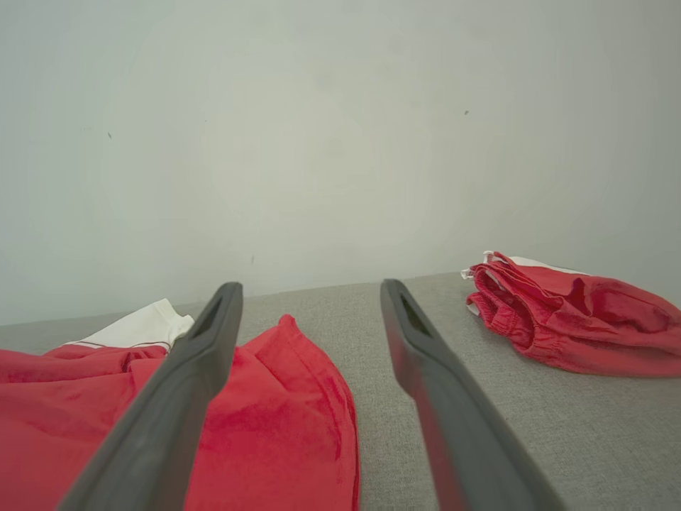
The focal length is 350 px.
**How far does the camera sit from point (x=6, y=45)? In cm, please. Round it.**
48 cm

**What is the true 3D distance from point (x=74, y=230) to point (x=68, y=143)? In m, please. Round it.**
0.15 m

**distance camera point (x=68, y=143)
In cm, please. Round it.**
53 cm

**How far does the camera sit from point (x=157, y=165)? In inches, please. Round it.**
22 in

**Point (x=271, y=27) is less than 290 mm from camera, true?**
no

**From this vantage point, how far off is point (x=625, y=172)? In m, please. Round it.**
0.58 m

